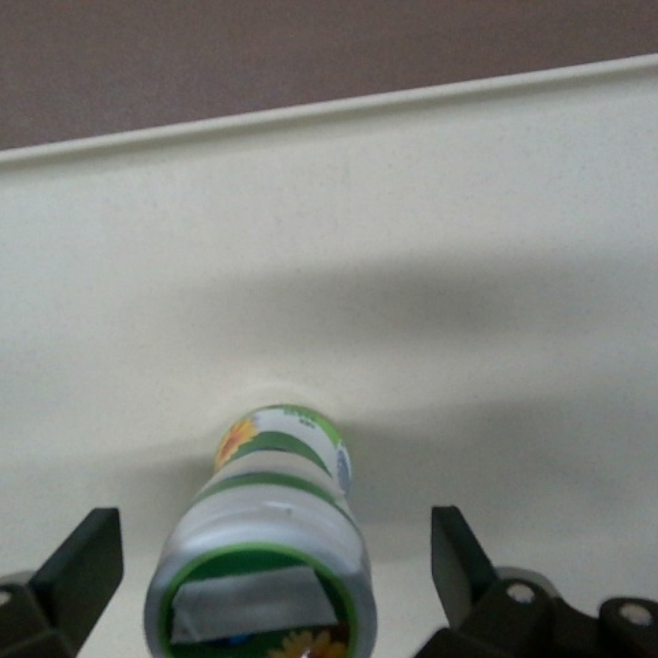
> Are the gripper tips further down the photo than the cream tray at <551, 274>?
Yes.
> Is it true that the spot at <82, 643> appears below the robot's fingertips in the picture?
Yes.
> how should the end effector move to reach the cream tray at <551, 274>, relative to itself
9 cm to the right, 7 cm up and 4 cm forward, relative to the hand.
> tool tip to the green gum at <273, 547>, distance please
That's about 4 cm.
